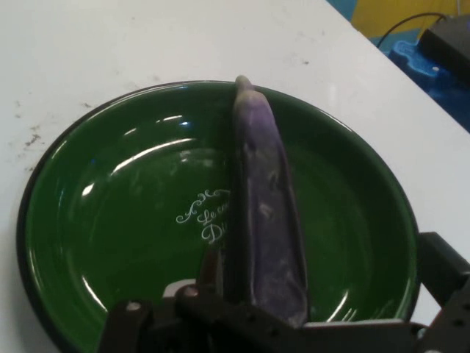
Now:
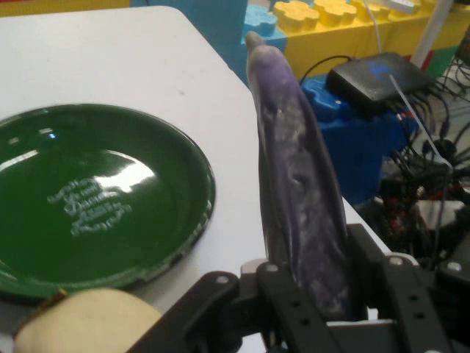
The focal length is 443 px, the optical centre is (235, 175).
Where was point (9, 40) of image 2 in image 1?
out of view
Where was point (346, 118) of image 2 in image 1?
[443, 87]
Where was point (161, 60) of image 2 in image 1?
[270, 19]
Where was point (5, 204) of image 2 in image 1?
[122, 229]
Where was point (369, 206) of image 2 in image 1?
out of view
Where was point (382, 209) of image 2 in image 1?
out of view
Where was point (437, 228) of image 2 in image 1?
out of view
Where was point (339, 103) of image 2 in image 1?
[437, 69]
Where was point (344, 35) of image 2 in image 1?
out of view
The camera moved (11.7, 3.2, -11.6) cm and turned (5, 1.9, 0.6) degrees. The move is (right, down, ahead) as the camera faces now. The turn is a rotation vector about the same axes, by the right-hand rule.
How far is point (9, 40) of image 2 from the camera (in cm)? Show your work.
Same point in image 1: out of view, so can't triangulate
Depth by eye ≈ 56.4 cm
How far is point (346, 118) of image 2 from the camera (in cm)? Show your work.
Same point in image 1: (443, 87)
Lens distortion: small
With the camera's turn undone = (443, 87) rotated by (-5, -1.9, -0.6) degrees = (422, 126)
Shift in x = 422 − 346 = 76 px
Pixels from centre = 422 − 235 = 187 px
Depth = (focal length × move right − pixels from centre × move ahead) / shift = (443 × 11.7 − 187 × (-11.6)) / 76 = (5183.1 − (-2169.2)) / 76 = 7352.3 / 76 = 96.7 cm
